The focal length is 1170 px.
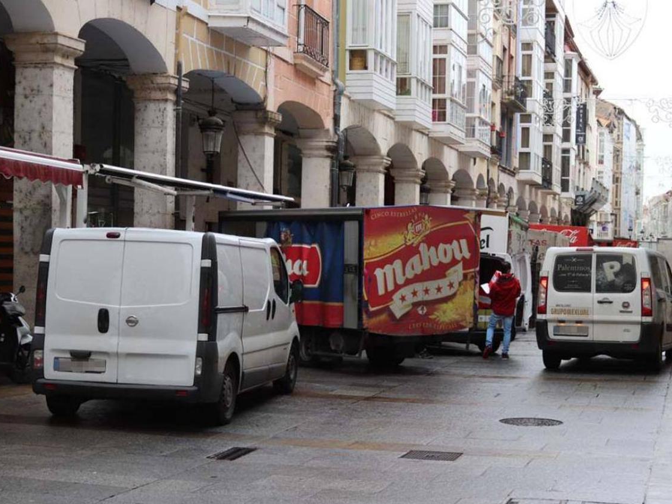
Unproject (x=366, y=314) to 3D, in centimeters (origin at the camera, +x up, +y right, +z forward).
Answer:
(-91, 44, 1698)

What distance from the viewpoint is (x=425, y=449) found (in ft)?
33.7

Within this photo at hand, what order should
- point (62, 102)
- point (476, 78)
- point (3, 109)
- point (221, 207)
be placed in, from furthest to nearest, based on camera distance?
point (476, 78)
point (221, 207)
point (3, 109)
point (62, 102)

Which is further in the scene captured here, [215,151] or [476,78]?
[476,78]

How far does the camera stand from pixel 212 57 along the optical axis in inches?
792

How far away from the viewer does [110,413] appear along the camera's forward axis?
12.1 metres

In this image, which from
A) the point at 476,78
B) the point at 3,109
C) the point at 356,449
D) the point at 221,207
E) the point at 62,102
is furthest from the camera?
the point at 476,78

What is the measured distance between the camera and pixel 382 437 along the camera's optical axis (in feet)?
36.0

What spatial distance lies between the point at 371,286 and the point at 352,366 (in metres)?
1.84

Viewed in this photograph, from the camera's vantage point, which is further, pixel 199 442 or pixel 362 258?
pixel 362 258

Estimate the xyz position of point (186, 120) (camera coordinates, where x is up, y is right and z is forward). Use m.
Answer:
(2.78, -3.15, 24.68)

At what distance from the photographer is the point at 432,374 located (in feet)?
57.2

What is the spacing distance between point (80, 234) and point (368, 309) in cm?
655

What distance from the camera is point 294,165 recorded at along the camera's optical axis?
32.0 meters

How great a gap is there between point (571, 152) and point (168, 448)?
64.7 m

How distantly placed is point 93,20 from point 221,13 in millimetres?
3557

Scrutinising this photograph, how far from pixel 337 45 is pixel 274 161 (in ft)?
14.8

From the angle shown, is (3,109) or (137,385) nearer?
(137,385)

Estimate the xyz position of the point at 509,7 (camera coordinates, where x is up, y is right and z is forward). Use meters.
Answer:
(9.10, 6.46, 43.46)

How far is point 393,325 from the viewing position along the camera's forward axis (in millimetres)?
17135

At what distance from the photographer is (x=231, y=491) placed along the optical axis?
27.0 ft

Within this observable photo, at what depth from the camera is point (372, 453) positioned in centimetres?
1004

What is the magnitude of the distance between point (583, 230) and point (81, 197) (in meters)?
26.8
